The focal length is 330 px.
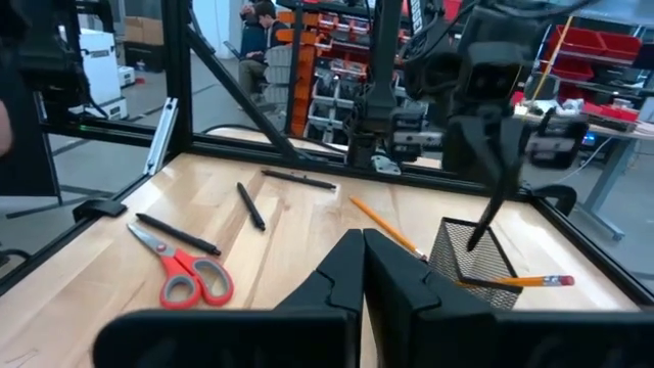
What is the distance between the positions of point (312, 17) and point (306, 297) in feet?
7.85

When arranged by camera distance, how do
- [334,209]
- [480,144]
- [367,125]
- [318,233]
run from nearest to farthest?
[480,144], [318,233], [334,209], [367,125]

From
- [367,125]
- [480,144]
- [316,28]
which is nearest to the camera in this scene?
[480,144]

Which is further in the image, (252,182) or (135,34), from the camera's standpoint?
(135,34)

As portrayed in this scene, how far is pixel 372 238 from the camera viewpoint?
9.4cm

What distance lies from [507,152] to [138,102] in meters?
3.73

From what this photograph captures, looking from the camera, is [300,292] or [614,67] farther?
[614,67]

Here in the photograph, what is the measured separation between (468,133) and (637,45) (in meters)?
4.80

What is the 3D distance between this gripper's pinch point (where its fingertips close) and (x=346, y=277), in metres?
0.04

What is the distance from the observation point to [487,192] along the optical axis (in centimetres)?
66.7

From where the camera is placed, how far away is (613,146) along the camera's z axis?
2416 millimetres

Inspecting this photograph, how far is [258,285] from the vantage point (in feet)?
1.21

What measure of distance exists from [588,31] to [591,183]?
1835 millimetres

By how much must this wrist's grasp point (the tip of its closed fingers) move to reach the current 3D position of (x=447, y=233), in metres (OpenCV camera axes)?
(0.114, 0.033, 0.237)

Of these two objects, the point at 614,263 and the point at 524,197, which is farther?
the point at 524,197

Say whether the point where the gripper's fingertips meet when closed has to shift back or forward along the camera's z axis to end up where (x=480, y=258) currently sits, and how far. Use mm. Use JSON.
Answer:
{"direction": "forward", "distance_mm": 206}

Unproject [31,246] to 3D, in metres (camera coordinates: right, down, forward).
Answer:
(-1.332, 0.279, 1.460)

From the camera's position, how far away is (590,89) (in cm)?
337.2

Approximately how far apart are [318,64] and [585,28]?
3.49 m

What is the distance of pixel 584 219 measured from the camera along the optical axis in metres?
2.51

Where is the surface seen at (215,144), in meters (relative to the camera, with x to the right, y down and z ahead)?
(-0.233, -0.082, 0.677)

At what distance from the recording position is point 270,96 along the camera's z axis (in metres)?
2.57

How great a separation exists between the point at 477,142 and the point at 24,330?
0.43 metres

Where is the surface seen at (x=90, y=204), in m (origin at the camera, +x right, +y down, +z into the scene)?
(-0.324, 0.028, 0.444)

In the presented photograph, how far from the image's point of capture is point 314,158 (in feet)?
2.18

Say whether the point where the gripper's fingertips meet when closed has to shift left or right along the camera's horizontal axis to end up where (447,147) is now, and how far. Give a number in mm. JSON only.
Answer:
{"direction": "right", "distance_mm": 109}

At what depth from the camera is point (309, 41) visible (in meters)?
2.27
